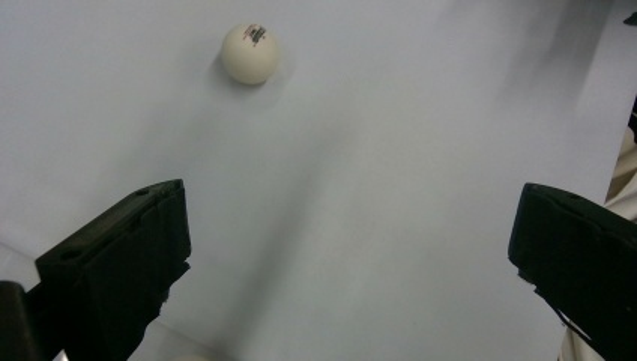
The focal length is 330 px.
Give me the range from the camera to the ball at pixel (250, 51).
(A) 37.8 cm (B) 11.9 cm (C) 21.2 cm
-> C
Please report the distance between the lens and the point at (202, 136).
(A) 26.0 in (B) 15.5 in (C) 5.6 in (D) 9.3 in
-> D
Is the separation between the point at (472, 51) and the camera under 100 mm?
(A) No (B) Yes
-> A
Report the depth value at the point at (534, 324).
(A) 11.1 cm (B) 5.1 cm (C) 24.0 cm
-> C
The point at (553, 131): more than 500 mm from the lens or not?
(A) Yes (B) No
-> B
